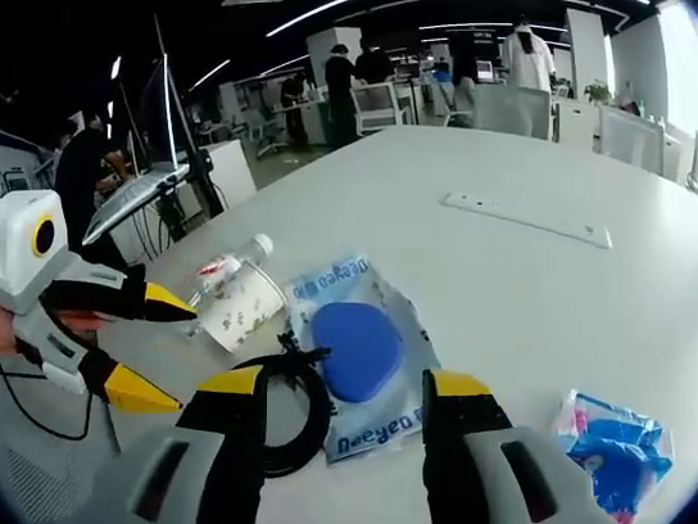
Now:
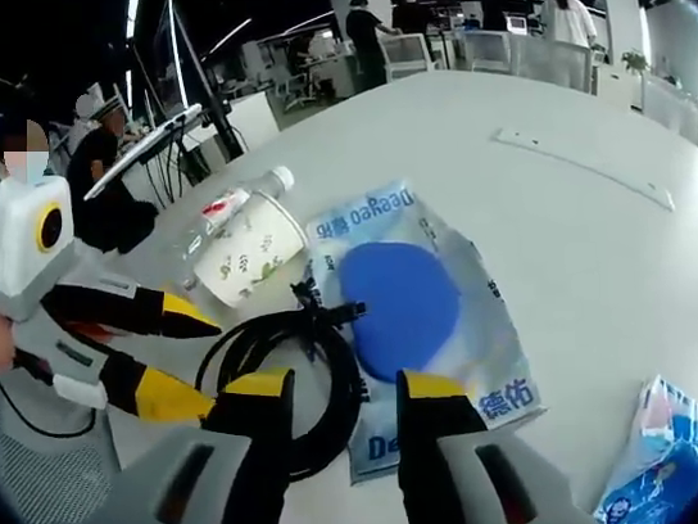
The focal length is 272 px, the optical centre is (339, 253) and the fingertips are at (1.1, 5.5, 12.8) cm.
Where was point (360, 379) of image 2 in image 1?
[330, 400]
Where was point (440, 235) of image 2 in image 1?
[387, 296]
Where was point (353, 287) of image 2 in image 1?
[322, 336]
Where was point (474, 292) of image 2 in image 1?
[410, 338]
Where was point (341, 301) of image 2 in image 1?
[314, 346]
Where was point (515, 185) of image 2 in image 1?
[454, 247]
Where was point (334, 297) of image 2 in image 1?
[308, 343]
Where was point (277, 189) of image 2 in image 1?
[258, 255]
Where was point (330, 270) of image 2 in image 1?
[305, 323]
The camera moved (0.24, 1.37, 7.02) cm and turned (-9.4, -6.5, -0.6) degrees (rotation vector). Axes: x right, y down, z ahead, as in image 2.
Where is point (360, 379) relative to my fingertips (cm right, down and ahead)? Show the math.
Same point in image 1: (330, 400)
Lens distortion: too large to triangulate
Depth by eye ~ 14.3 cm
Right of the camera ~ 1.2 cm
Down from the camera ~ 7.2 cm
From the fingertips = (right, down, depth) - fingertips = (1.2, 7.2, 14.3) - (1.1, 5.5, 12.8) = (0.1, 1.7, 1.5) cm
Is that point where the fingertips would close? no
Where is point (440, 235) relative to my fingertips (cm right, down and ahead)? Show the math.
Same point in image 1: (387, 296)
Lens distortion: too large to triangulate
Depth by eye ~ 19.7 cm
Right of the camera ~ 7.7 cm
Down from the camera ~ -1.4 cm
From the fingertips = (right, down, depth) - fingertips = (7.7, -1.4, 19.7) - (1.1, 5.5, 12.8) = (6.6, -6.9, 6.9) cm
Is that point where the fingertips would close? no
